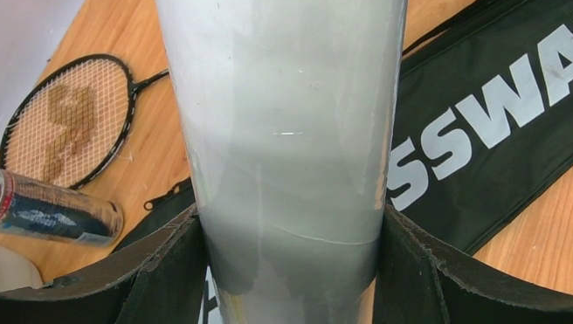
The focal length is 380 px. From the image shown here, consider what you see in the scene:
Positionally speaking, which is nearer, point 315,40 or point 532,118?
point 315,40

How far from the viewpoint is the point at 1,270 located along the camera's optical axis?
383mm

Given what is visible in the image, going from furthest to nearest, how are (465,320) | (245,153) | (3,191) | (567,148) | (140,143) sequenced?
(140,143) → (3,191) → (567,148) → (245,153) → (465,320)

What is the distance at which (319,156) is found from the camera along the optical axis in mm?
89

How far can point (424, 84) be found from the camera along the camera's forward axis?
331 millimetres

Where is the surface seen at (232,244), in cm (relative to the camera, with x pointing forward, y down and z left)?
(10.7, 2.4, 1.5)

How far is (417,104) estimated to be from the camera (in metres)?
0.329

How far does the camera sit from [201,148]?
96 mm

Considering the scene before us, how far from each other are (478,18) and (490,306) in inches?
12.87

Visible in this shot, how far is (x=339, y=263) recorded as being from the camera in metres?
0.108

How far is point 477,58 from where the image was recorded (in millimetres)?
317

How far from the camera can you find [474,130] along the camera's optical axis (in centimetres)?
30.1

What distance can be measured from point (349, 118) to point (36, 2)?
0.657 metres

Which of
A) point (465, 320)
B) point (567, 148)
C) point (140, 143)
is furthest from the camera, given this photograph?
point (140, 143)

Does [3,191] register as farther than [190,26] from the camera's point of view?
Yes

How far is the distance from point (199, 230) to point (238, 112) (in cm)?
5.2

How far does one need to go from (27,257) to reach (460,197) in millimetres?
494

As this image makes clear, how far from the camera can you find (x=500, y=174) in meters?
0.283

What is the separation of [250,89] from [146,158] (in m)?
0.392

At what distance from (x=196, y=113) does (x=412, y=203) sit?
0.825ft

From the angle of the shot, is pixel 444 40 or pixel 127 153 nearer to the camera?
pixel 444 40

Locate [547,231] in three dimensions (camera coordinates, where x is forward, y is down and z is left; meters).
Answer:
(0.266, 0.051, -0.190)

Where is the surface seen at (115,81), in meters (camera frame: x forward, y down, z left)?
(0.499, -0.105, 0.223)
